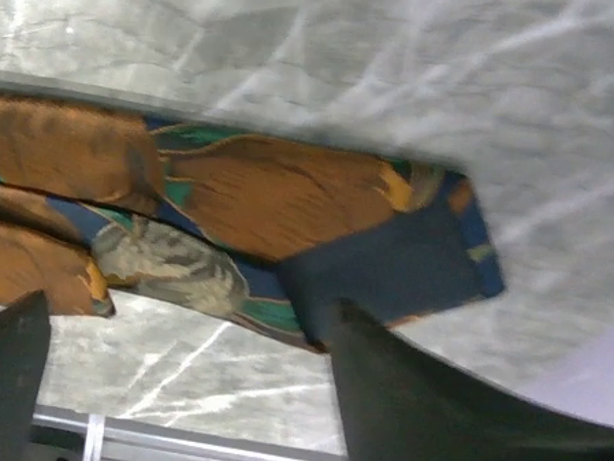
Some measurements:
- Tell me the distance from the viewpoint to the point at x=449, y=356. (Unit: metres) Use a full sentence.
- The point at x=449, y=356 is at a depth of 0.229 m.
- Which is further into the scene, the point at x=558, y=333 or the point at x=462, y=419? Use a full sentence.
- From the camera's viewpoint, the farther of the point at x=558, y=333 and the point at x=462, y=419 is the point at x=558, y=333.
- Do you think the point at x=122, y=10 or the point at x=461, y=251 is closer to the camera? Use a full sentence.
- In the comparison between the point at x=122, y=10 and the point at x=461, y=251, the closer to the camera is the point at x=122, y=10.
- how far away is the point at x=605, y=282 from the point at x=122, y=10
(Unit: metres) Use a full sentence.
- The distance from the point at x=122, y=10 to the point at x=605, y=282 is 0.161 m.
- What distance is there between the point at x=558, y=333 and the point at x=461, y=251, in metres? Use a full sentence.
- The vector from the point at x=558, y=333 to the point at x=461, y=251 has a length of 0.068 m.
